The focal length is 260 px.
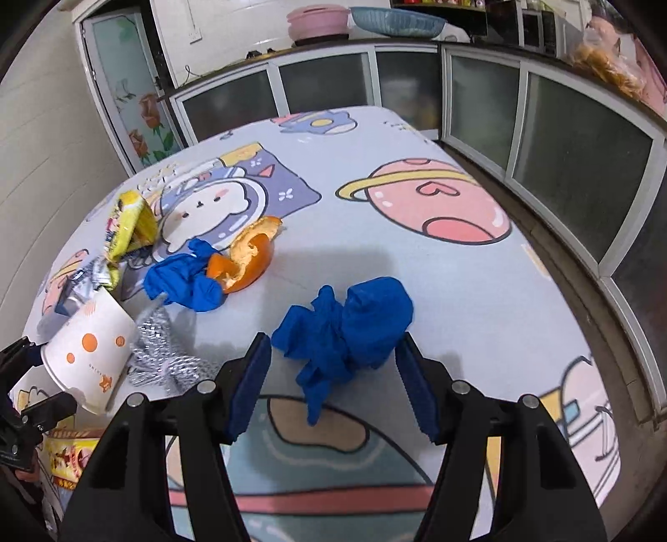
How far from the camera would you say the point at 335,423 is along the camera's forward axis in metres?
0.119

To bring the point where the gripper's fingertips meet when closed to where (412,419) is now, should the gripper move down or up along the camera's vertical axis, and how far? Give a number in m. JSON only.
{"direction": "down", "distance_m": 0.041}

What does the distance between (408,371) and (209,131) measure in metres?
1.351

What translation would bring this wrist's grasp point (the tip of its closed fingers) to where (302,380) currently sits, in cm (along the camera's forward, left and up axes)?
(0.1, 1.9, -2.3)

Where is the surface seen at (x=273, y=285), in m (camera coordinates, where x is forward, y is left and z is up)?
(0.188, 0.045, -0.010)

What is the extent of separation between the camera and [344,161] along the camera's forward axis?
30.3cm

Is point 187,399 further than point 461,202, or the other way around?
point 461,202

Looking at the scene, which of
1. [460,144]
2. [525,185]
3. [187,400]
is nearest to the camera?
[187,400]

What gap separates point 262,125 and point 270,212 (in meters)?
0.337

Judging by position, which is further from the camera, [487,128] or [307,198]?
[487,128]

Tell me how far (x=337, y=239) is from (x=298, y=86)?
3.756 feet

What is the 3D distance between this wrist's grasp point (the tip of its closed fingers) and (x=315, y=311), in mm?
27

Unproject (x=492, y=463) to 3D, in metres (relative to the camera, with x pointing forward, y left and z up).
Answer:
(0.086, -0.083, -0.101)

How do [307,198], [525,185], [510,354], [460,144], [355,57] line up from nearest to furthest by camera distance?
[510,354]
[307,198]
[525,185]
[355,57]
[460,144]

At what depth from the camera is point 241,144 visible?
1.349 ft

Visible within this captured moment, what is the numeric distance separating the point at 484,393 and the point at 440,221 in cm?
14.5

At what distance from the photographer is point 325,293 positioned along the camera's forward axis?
153 mm

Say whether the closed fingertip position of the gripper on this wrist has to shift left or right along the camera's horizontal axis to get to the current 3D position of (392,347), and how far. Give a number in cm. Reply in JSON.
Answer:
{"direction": "right", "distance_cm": 2.5}

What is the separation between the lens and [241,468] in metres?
0.103

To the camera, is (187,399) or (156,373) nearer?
(187,399)

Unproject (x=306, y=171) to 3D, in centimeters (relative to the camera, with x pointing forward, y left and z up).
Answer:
(30.1, 3.5, 12.5)

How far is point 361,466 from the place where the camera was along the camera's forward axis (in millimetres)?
101

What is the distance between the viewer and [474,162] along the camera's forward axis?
107.2 cm

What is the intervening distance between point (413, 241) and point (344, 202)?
0.083 metres

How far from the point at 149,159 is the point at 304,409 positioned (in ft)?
7.841

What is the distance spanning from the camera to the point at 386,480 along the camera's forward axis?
0.094m

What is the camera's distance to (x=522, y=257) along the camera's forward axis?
171 millimetres
